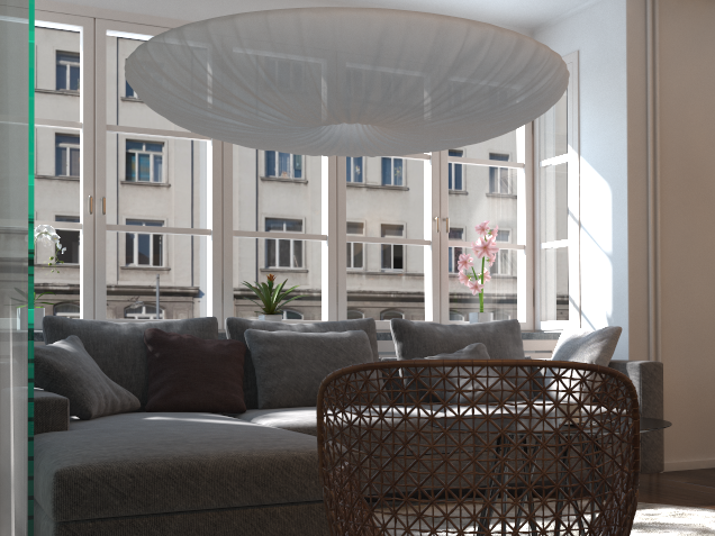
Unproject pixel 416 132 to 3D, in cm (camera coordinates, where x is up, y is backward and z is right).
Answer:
(45, -332, 20)

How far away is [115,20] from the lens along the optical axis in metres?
5.47

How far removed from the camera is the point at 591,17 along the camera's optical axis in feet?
19.6

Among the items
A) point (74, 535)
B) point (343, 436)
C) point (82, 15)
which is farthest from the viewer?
point (82, 15)

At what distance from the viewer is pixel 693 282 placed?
18.9 feet

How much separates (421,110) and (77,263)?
190 feet

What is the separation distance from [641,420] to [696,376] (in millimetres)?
2514

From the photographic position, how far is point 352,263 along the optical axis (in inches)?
2191

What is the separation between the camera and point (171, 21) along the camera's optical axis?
5.59 metres

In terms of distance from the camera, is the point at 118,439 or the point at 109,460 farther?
the point at 118,439

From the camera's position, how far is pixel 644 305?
5.60 metres

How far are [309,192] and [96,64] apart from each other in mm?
50983

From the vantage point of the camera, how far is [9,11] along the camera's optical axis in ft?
6.18

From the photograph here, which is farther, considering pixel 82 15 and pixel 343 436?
pixel 82 15

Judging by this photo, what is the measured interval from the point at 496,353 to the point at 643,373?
35.1 inches

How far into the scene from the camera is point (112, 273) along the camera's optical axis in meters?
58.6

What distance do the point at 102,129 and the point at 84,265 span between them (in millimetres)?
729

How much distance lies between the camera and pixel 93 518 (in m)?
2.85

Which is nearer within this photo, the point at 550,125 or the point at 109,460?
the point at 109,460

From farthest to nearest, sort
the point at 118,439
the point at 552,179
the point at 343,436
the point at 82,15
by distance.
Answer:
the point at 552,179 > the point at 82,15 > the point at 118,439 > the point at 343,436

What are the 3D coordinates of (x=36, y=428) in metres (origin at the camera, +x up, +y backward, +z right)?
(-0.59, -3.67, -1.17)

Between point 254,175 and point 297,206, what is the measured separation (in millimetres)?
2958

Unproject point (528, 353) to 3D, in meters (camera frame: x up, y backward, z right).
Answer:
(-0.52, -6.00, 1.05)
